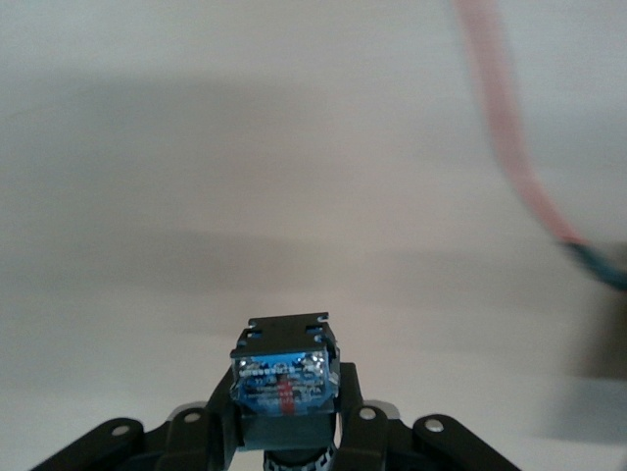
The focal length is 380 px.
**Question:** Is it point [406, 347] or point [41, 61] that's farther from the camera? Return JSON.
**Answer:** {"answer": "point [406, 347]"}

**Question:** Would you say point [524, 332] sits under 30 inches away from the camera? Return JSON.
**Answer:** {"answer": true}

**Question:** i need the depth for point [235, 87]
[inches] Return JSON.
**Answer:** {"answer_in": 8}

